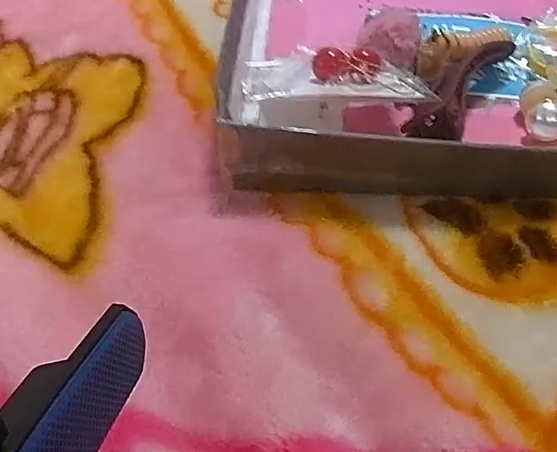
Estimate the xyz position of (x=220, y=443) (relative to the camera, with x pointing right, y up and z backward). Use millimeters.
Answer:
(-21, -72, -165)

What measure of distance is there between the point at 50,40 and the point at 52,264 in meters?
0.180

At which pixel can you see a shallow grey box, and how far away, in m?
[480, 177], 0.225 m

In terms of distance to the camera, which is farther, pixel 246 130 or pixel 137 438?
pixel 246 130

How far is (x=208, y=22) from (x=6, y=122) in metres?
0.141

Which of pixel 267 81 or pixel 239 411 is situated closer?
pixel 239 411

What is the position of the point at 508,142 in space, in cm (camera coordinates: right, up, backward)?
(12.2, 4.4, -26.3)

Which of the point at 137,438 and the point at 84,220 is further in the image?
the point at 84,220

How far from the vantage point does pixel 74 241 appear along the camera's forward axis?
0.213 meters

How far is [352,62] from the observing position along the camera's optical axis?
0.242 meters

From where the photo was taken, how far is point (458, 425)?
170 mm

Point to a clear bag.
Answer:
(346, 63)

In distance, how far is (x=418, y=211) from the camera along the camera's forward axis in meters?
0.235

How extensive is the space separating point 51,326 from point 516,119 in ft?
0.834

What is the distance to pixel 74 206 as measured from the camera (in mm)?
226

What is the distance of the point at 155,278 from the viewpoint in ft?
0.679

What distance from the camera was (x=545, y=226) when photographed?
226mm

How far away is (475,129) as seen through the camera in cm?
26.7

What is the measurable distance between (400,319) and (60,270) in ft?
0.441
